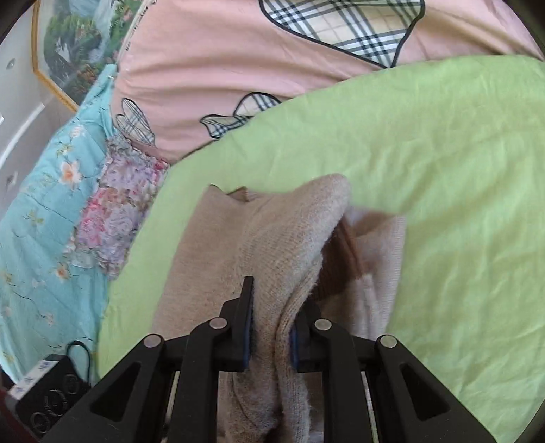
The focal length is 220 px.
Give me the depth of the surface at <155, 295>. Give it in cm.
34.5 cm, roughly.

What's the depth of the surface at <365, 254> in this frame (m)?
0.155 m.

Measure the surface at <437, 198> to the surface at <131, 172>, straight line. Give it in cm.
Approximately 76.3 cm.

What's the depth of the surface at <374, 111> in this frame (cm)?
Roughly 21.4 cm from the viewpoint.

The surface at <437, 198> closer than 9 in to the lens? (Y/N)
Y.

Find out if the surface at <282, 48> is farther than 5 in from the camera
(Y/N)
Y.

